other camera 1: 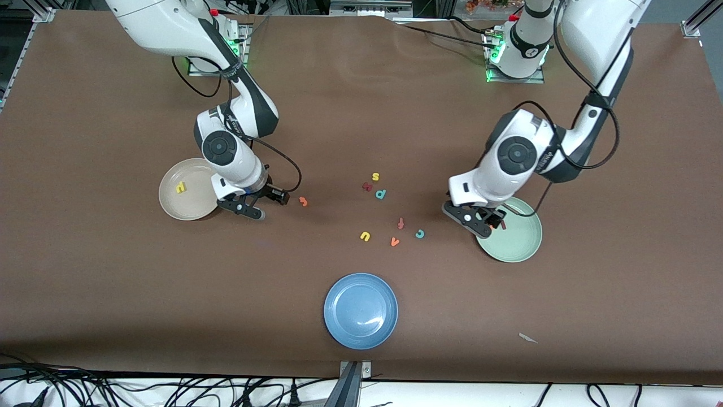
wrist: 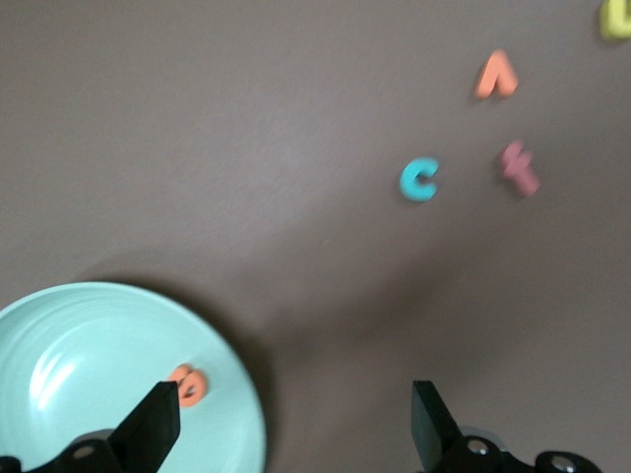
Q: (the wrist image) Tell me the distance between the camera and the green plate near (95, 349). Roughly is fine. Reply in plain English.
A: The camera is 0.26 meters from the green plate near (95, 349).
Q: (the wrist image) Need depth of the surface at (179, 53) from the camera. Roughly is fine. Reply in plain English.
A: Around 0.25 meters.
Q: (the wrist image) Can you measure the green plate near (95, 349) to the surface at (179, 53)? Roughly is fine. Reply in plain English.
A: Close to 0.20 meters.
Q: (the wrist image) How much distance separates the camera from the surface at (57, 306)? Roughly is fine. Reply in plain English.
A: Roughly 0.25 meters from the viewpoint.
